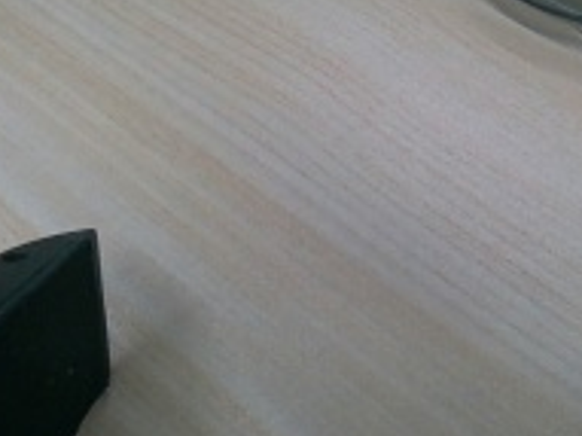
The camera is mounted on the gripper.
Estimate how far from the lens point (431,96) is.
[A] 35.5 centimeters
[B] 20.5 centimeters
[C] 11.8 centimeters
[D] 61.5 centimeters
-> C
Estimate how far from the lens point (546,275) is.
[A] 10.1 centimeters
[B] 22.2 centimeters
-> A
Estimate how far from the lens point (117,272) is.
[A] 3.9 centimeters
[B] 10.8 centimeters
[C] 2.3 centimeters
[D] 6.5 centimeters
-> B
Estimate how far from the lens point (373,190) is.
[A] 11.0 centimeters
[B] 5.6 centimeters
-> A
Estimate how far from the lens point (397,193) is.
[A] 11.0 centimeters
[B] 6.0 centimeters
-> A
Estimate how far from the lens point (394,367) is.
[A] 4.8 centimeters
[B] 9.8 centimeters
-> B
